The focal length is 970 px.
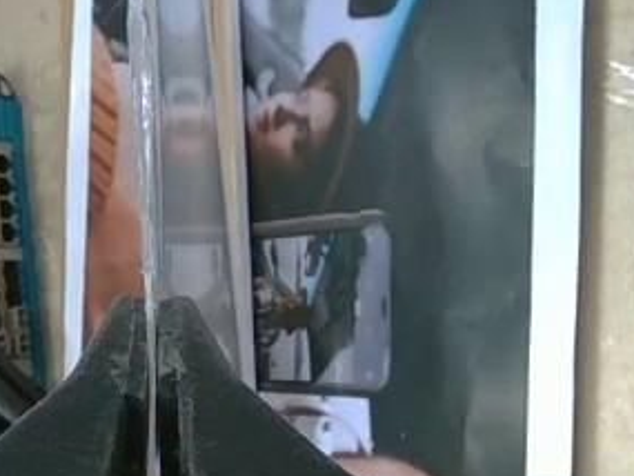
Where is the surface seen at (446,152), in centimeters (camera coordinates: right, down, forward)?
(4.3, -3.0, 35.0)

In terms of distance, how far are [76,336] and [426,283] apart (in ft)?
0.77

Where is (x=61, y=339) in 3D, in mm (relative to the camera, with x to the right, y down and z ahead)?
(-145, 57, 531)

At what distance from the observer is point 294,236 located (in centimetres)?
39.9

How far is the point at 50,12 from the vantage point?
0.55 metres

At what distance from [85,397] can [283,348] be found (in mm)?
305

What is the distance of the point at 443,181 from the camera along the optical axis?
1.146 feet

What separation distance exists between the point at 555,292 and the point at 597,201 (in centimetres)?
3.1

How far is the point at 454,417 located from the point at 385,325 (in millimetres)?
42

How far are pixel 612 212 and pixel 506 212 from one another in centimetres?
3.5

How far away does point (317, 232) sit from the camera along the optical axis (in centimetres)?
39.1

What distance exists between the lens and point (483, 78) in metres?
0.34

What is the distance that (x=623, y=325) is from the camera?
0.31 meters

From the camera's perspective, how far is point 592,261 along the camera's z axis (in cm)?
31.6

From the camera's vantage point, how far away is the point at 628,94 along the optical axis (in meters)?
0.31

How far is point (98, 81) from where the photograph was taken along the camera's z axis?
500mm

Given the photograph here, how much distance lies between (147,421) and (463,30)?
272mm

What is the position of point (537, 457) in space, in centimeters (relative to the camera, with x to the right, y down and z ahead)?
(6.8, 6.9, 32.3)
